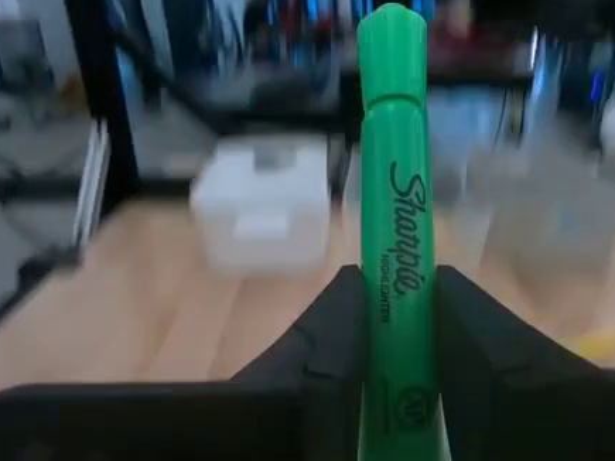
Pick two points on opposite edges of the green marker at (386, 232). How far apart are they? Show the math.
Physical span ≈ 1.5 cm
Edge pixels: (362, 232), (431, 232)
Apparent span = 431 - 362 = 69 px
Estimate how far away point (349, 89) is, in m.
1.000
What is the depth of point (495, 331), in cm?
7.3
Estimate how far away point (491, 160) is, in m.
0.616
